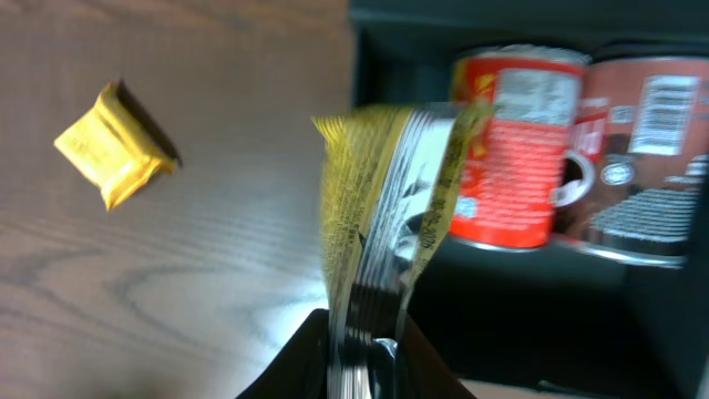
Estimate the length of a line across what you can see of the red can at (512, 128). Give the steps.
True span ≈ 10.1 cm
Edge pixels: (497, 248), (523, 44)
Span in pixels = √((523 - 497)² + (248 - 44)²) = 206 px
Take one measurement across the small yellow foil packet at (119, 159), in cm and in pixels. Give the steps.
True span ≈ 6.2 cm
Edge pixels: (85, 114), (140, 187)
Span in pixels = √((140 - 85)² + (187 - 114)²) = 91 px
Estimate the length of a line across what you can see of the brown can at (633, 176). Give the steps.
True span ≈ 9.8 cm
Edge pixels: (613, 258), (662, 58)
Span in pixels = √((662 - 613)² + (258 - 58)²) = 206 px
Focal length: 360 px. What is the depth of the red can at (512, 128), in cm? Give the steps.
Distance from the camera = focal length × true span / span in pixels = 360 × 10.1 / 206 = 17.7 cm
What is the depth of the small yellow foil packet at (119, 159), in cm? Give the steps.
Distance from the camera = focal length × true span / span in pixels = 360 × 6.2 / 91 = 24.5 cm
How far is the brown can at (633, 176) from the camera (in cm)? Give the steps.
Distance from the camera = focal length × true span / span in pixels = 360 × 9.8 / 206 = 17.1 cm
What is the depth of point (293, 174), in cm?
26.7
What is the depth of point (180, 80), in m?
0.264
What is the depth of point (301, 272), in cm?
28.1
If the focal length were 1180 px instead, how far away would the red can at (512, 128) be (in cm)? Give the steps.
Distance from the camera = focal length × true span / span in pixels = 1180 × 10.1 / 206 = 57.9 cm
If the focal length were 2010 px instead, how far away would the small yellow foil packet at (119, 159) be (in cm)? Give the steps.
Distance from the camera = focal length × true span / span in pixels = 2010 × 6.2 / 91 = 136.9 cm
